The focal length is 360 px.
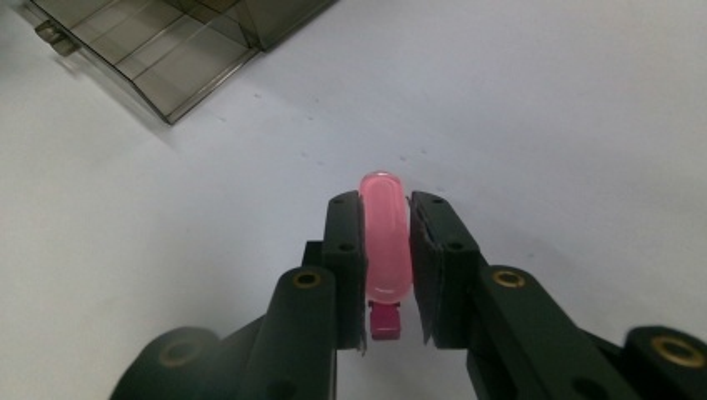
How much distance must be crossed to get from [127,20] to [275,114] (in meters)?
0.162

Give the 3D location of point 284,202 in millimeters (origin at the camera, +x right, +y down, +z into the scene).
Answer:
(-30, 1, 159)

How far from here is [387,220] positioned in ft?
0.302

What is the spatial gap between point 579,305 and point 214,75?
8.32 inches

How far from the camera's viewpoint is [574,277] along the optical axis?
0.418 feet

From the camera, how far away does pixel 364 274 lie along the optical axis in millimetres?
78

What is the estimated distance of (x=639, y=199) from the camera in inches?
5.47

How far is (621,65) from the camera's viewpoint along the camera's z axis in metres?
0.175

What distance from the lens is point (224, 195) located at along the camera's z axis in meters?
0.165

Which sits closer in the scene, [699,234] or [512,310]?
[512,310]

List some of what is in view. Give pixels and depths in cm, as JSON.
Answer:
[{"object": "small pink translucent tube", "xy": [384, 242], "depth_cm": 8.9}]

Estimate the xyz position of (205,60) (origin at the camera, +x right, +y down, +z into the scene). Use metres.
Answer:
(-0.089, -0.085, 0.220)

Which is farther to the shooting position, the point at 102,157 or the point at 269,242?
the point at 102,157

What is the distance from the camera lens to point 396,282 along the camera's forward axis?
84 millimetres

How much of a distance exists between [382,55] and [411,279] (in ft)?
0.497

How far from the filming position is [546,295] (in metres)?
0.064

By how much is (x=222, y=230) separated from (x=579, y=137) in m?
0.160

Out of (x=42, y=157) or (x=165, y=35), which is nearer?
(x=42, y=157)
